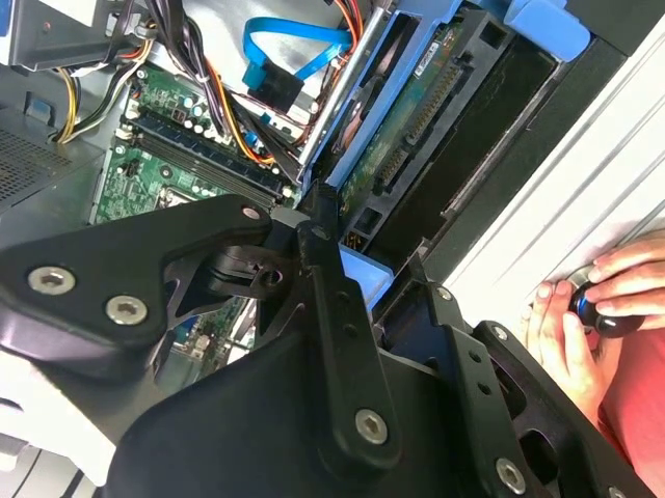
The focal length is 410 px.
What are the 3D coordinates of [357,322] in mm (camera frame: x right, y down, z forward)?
(6, 16, 89)

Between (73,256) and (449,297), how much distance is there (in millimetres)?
100

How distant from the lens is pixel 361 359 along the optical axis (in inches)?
3.09

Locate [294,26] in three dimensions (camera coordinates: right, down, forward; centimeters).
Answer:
(-2.0, -12.1, 22.5)

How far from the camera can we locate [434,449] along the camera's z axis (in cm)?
7.6

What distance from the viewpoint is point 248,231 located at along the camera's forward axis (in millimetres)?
109

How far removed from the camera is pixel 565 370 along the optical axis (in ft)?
1.411

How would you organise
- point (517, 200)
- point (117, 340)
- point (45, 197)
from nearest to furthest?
point (117, 340) < point (45, 197) < point (517, 200)

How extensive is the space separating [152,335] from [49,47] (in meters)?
0.238

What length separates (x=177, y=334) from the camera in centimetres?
44.6

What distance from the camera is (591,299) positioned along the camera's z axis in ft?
1.347

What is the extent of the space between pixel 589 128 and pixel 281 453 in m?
0.409

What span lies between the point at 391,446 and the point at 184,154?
1.144 feet

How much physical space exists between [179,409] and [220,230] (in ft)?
0.155

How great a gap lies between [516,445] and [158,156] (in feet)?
1.207

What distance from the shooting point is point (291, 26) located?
8.82 inches

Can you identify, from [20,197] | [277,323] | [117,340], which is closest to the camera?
[117,340]

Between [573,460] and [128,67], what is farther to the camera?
[128,67]

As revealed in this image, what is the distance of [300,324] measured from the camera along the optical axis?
0.309 ft

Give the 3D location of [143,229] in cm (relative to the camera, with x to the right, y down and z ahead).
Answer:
(-4.0, -0.4, 8.8)

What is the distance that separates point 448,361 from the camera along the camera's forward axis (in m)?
0.095

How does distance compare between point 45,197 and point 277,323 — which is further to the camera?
point 45,197

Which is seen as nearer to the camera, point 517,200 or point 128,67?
point 128,67
